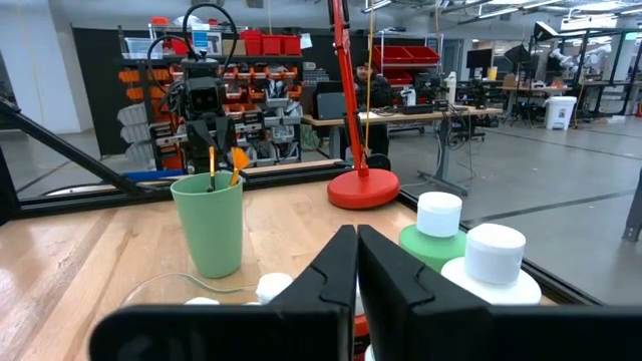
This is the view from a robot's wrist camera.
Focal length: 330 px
Measured in 3D, the distance from the green cup at (x=211, y=211) to the white cap at (x=496, y=244) is 0.310 meters.
The overall length of the green cup at (x=211, y=211) works out to 0.136 meters.
The true width of the green cup at (x=211, y=211) is 0.070 meters.
The picture puts the white cap at (x=496, y=244) at a depth of 0.161 meters.
